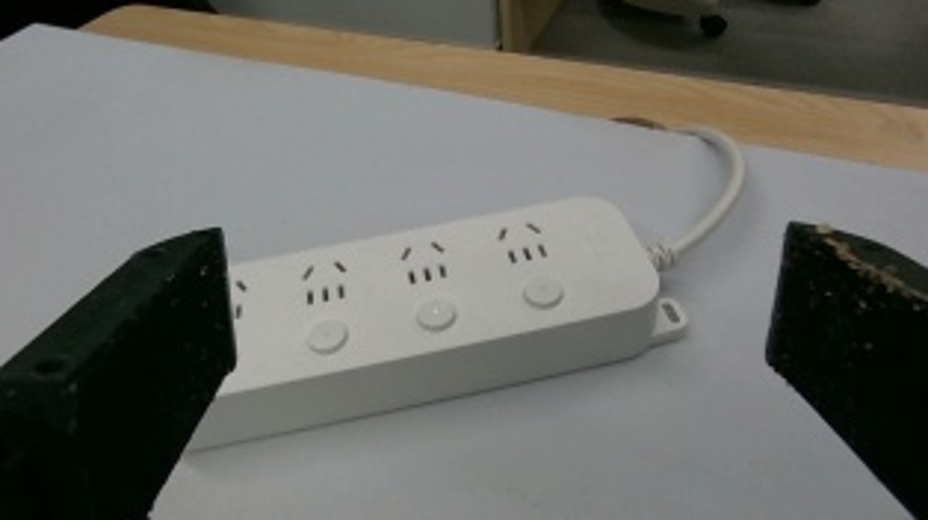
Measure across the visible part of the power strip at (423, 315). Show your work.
Physical size ~ 7.3 cm
Opposite edges: (407, 231), (440, 396)
Size in the image = sqrt((440 - 407)**2 + (396 - 231)**2) = 168 px
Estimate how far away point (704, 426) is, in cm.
23.8
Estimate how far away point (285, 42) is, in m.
0.554
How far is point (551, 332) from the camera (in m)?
0.242
